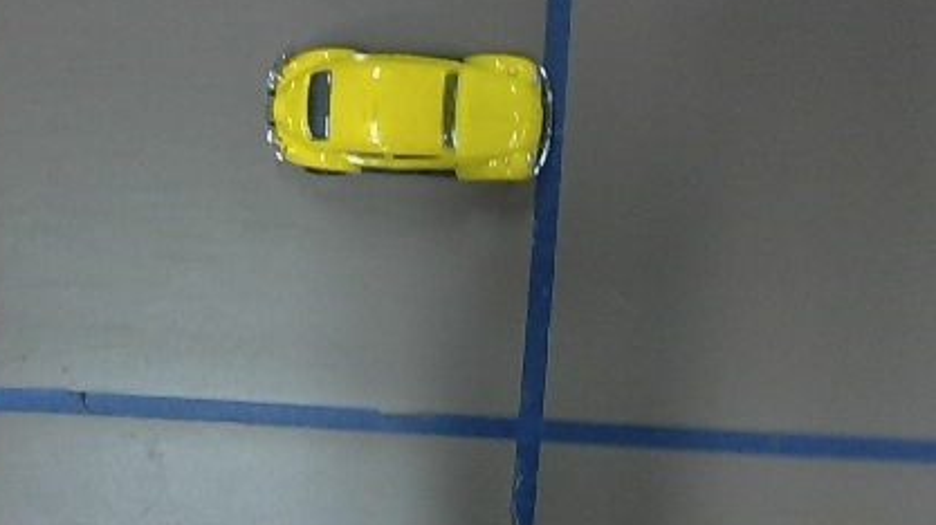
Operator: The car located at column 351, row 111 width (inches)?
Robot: Approximately 1.7in.
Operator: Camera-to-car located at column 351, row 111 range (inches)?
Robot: Approximately 15.6in.
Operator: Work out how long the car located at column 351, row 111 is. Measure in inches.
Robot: Approximately 4.3in.
